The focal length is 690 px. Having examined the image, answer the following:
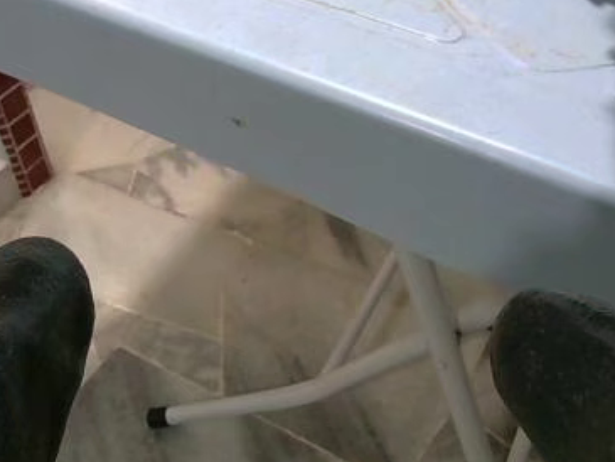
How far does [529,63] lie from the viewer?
16.9 centimetres

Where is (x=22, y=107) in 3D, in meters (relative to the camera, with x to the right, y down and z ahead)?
(-0.445, -0.193, 1.043)

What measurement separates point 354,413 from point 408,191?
2.584 feet

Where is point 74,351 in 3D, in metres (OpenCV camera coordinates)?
(-0.032, 0.016, 0.090)

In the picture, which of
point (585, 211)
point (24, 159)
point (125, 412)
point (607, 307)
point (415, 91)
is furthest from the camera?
point (24, 159)

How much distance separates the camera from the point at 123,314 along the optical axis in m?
0.992

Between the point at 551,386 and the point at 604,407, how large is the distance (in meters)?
0.012

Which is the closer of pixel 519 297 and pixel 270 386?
pixel 519 297

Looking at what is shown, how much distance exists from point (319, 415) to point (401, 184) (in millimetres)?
784

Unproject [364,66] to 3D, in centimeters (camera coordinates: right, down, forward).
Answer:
(1.4, -4.1, 17.4)

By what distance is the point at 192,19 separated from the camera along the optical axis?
0.188 m

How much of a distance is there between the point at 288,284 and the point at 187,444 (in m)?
0.286

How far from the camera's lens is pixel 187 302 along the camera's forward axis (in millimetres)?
1011

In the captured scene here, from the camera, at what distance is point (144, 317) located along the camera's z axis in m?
0.990

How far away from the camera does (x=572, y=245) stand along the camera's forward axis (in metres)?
0.151

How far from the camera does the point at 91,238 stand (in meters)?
1.083

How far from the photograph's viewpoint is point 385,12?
185 mm

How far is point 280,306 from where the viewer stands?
1.015 meters

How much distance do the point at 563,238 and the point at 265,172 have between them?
0.083m

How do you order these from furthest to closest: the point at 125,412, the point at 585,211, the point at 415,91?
the point at 125,412 > the point at 415,91 > the point at 585,211

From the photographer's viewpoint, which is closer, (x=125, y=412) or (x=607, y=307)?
(x=607, y=307)

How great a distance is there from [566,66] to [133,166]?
108.8 centimetres

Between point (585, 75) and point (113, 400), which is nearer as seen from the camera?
point (585, 75)
